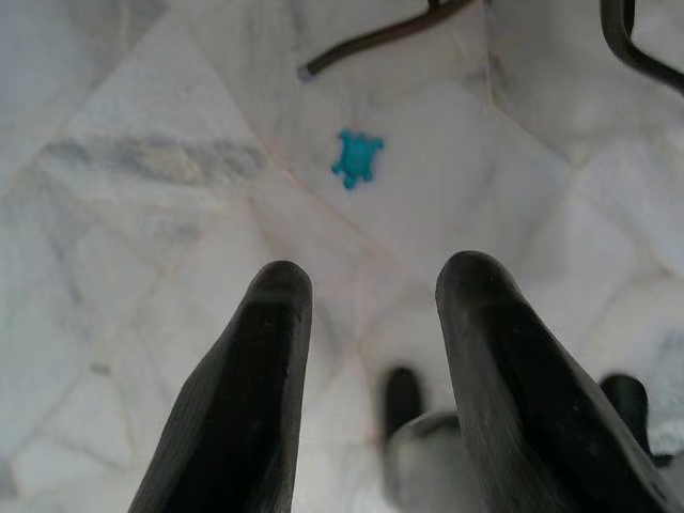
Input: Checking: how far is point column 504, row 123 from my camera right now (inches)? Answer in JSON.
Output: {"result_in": 27}
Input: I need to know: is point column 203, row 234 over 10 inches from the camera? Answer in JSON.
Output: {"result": true}
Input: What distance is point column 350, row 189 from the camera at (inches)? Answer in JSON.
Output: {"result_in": 27}
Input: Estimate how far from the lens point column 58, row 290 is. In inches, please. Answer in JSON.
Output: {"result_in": 28}
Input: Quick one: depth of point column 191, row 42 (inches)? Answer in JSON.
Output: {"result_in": 29}
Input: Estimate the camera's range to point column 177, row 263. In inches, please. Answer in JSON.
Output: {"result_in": 28}
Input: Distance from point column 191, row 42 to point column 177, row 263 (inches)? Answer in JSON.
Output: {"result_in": 15}
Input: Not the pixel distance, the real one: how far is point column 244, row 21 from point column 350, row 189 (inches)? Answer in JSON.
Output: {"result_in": 14}
